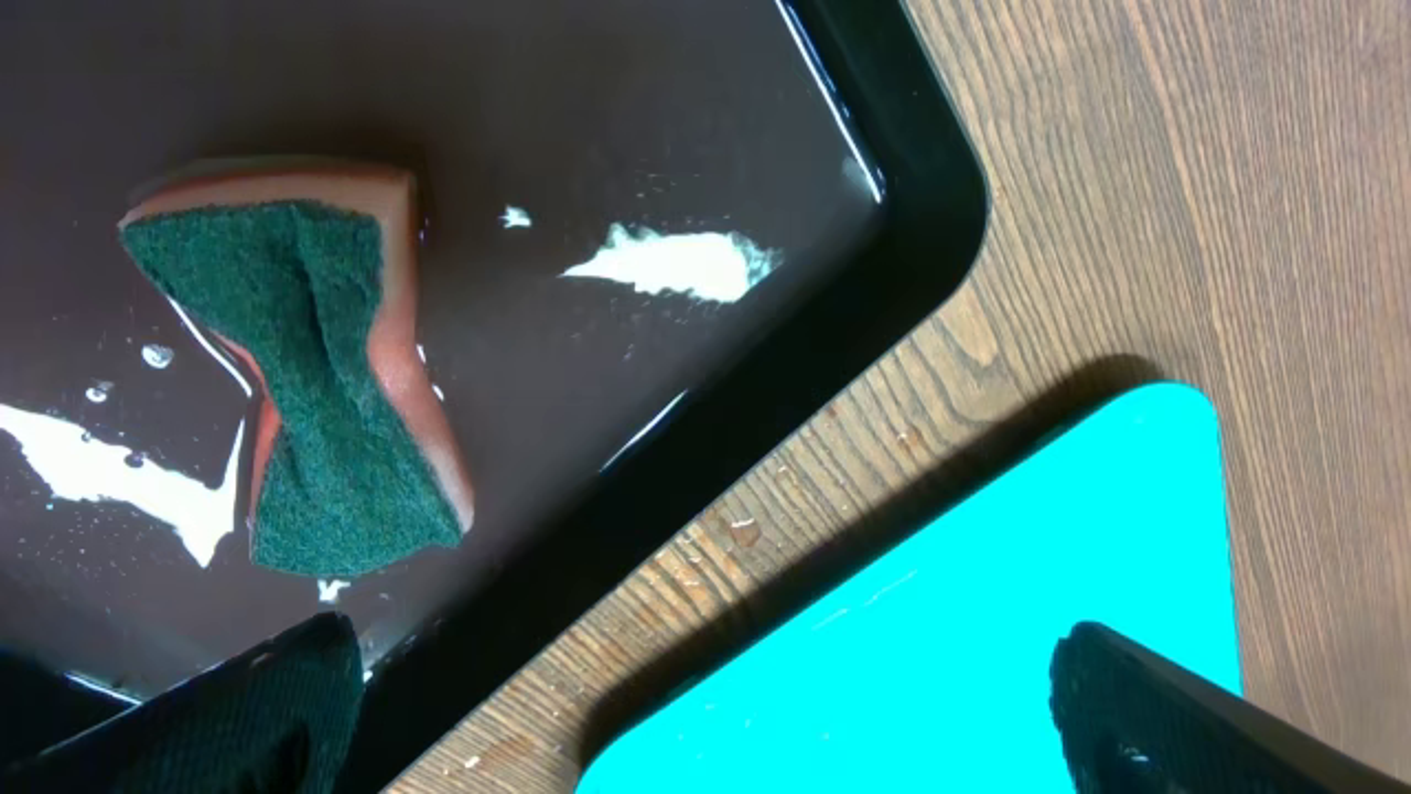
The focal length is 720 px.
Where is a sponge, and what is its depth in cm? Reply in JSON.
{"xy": [276, 250], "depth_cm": 14.0}
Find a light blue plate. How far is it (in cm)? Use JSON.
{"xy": [885, 698], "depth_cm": 31.7}
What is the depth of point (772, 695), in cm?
28.9
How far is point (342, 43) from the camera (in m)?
0.152
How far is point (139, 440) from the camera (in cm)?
17.1
